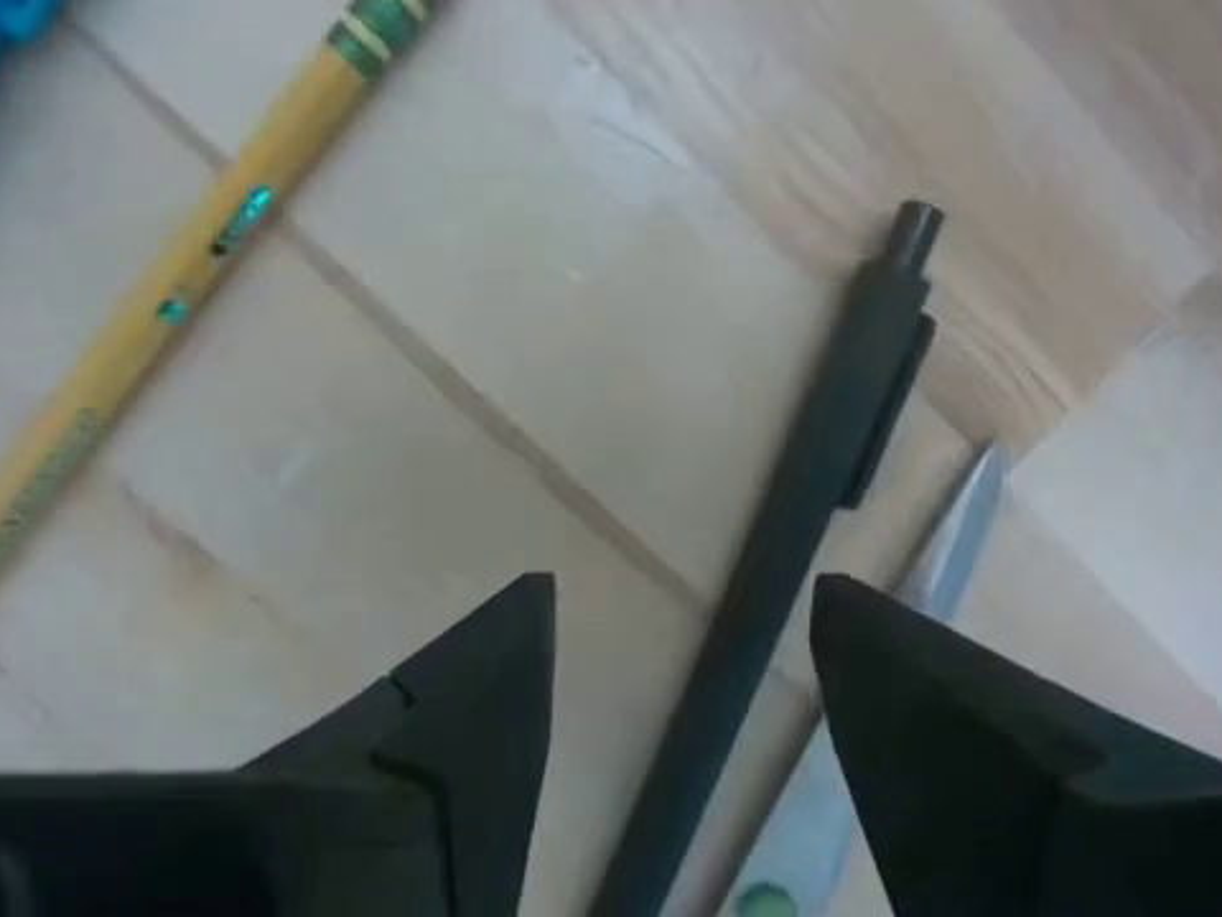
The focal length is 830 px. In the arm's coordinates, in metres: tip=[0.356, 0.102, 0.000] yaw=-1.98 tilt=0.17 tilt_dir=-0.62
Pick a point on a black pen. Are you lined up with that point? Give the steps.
Black pen: at (793, 520)
Going straight down, the gripper lands at: (670, 563)
Error right in the image: about 0.018 m
Error up in the image: about 0.008 m
Image right, in the arm's axes = (cos(yaw), sin(yaw)) = (cos(-1.98), sin(-1.98)) = (-0.398, -0.917)
Image up, in the arm's axes = (-sin(yaw), cos(yaw)) = (0.917, -0.398)
Move = error right * image right + error up * image up = 0.018 * (-0.398, -0.917) + 0.008 * (0.917, -0.398) = (0.000, -0.020) m
Goal = tip + move = (0.356, 0.102) + (0.000, -0.020) = (0.356, 0.082) m
Length of the move = sqrt(0.000^2 + (-0.020)^2) = 0.02000 m
Lined up (within 0.02 m)? 0.02000 >= 0.02, so no
